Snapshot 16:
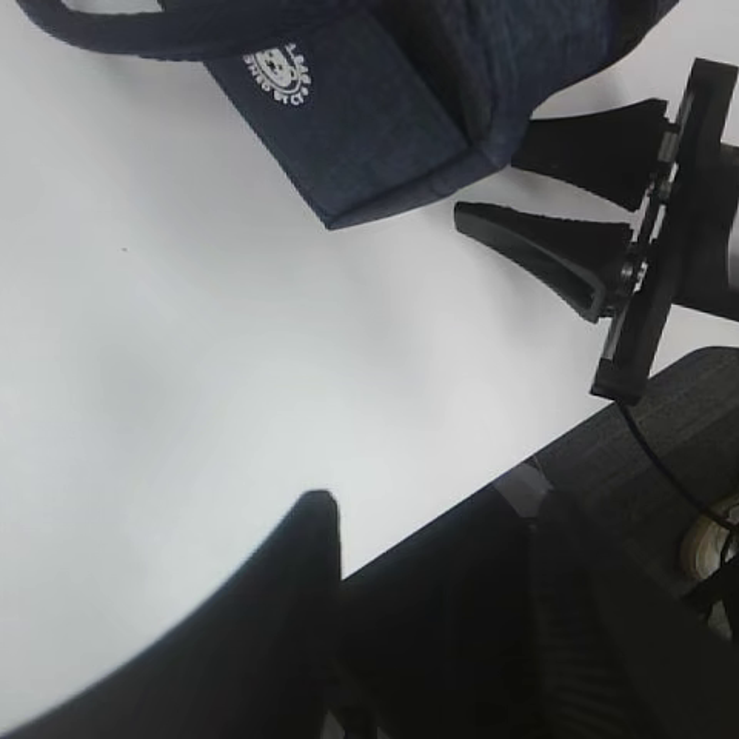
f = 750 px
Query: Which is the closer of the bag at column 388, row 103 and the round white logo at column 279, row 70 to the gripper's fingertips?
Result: the bag
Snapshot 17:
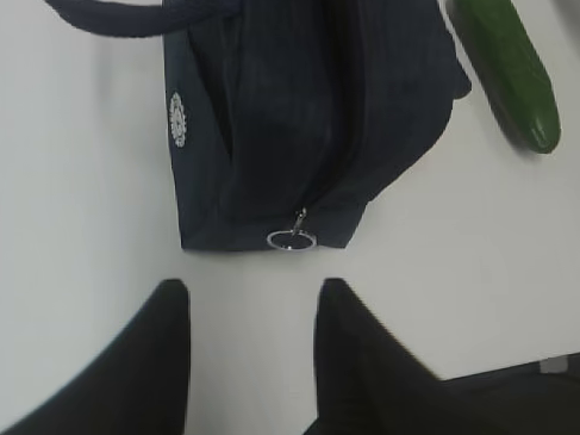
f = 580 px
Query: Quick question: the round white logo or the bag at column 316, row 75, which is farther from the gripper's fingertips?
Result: the round white logo
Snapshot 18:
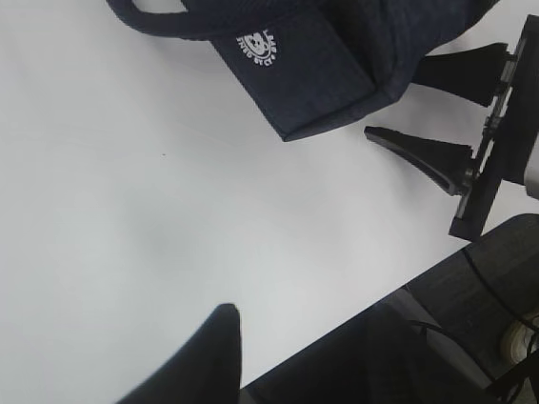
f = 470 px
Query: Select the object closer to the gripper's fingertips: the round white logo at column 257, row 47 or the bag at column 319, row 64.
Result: the bag
